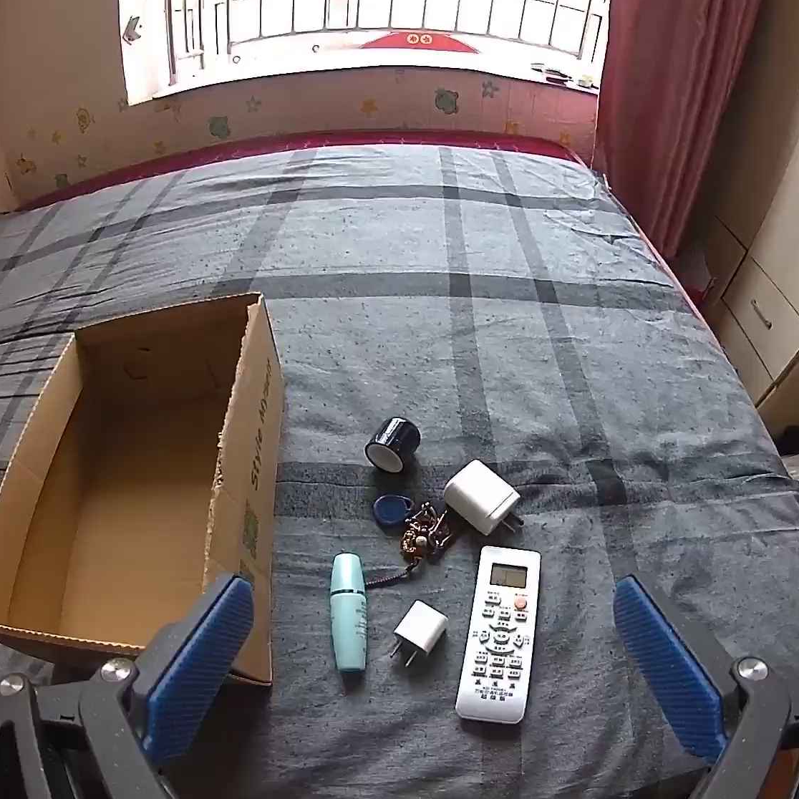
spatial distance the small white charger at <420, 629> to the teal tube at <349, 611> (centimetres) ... 5
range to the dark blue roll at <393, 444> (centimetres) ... 36
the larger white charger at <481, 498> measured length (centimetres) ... 7
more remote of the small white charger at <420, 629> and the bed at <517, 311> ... bed
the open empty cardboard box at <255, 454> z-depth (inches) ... 12
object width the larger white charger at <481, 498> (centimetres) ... 4
